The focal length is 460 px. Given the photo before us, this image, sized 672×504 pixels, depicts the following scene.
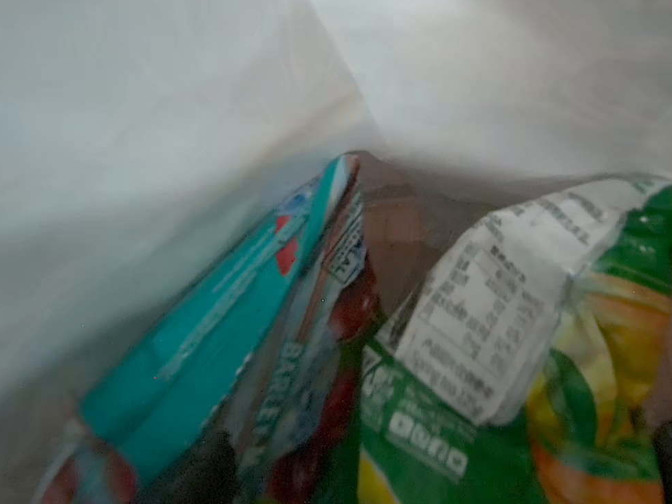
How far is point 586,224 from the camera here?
0.088 meters

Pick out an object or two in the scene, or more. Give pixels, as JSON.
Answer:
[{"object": "green-yellow packet", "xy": [549, 366]}]

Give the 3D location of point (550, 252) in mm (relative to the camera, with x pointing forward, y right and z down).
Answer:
(90, 45, 0)

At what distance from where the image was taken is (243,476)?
125mm

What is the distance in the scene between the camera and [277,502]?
0.131 metres

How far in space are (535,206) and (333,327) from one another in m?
0.061

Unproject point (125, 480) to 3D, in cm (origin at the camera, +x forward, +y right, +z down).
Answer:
(11.8, -4.2, 4.4)

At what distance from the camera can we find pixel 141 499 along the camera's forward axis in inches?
3.44

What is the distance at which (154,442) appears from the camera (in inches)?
4.68

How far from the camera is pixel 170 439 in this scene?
119 millimetres

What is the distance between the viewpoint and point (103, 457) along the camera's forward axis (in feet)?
0.390

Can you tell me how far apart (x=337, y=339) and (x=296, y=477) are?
3.4cm

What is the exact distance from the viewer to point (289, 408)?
12.8cm

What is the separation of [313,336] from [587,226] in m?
0.072
